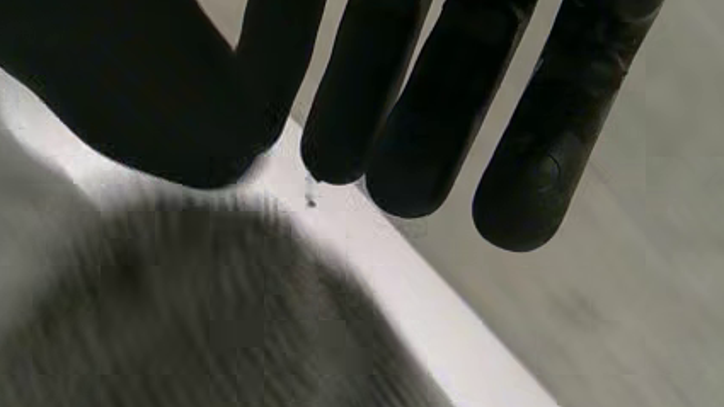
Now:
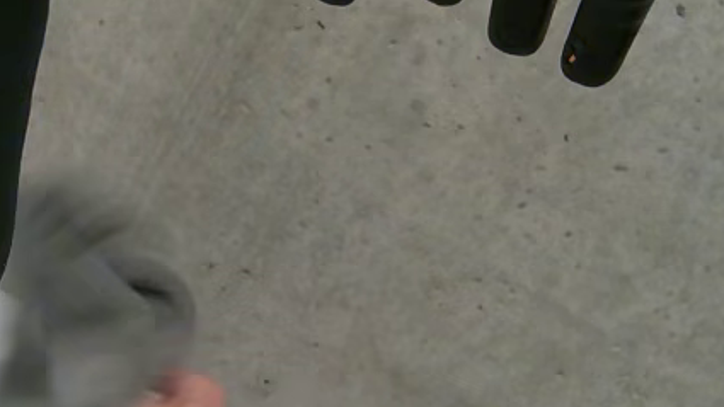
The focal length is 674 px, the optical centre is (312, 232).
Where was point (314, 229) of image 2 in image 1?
[706, 143]
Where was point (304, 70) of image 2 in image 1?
out of view
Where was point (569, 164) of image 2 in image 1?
out of view
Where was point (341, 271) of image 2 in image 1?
out of view
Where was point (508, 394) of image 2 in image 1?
out of view
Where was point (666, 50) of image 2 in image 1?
out of view
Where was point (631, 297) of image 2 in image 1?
out of view
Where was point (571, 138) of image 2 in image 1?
out of view
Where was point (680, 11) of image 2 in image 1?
out of view
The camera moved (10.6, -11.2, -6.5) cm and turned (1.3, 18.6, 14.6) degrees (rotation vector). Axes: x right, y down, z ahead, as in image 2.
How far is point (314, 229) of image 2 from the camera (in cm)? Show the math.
In image 1: (706, 143)
Lens distortion: small
Corrected for the turn = (706, 143) rotated by (-1.3, -18.6, -14.6) degrees = (425, 108)
Parallax in y = 108 - 229 = -121 px
Pixels from centre = 108 - 232 = -124 px
Depth = (focal length * move down - pixels from centre * move ahead) / parallax = (674 * (-11.2) - (-124) * (-6.5)) / (-121) = (-7548.8 - 806) / (-121) = -8354.8 / (-121) = 69.0 cm
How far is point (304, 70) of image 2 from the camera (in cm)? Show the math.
In image 1: out of view, so can't triangulate
Depth by eye ~ 68.3 cm
